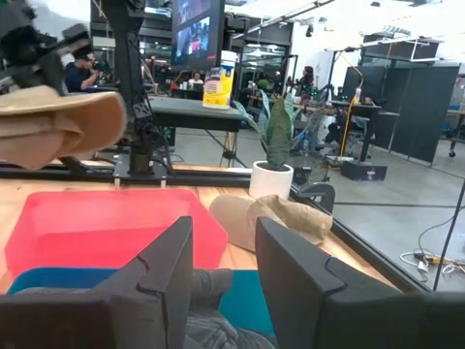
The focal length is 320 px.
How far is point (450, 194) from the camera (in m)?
3.73
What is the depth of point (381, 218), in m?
2.86
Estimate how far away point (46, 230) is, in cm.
51.0
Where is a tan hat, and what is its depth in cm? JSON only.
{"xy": [235, 211], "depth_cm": 56.1}
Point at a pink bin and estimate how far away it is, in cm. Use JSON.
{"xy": [80, 228], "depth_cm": 53.2}
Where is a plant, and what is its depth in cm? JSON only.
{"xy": [274, 126], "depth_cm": 66.1}
